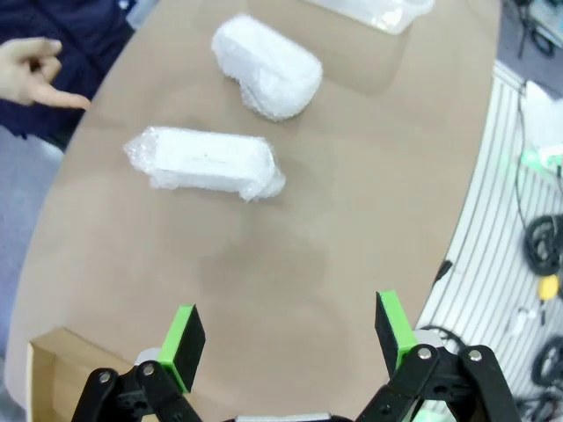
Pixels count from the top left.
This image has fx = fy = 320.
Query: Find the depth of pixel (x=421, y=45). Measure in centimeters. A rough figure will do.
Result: 45 centimeters
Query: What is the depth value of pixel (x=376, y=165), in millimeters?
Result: 435 millimeters
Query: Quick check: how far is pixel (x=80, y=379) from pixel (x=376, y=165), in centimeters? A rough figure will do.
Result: 57 centimeters
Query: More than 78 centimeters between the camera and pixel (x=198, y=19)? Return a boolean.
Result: False
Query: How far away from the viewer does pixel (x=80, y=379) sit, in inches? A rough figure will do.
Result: 15 inches
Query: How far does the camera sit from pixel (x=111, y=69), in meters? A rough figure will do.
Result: 0.43 meters
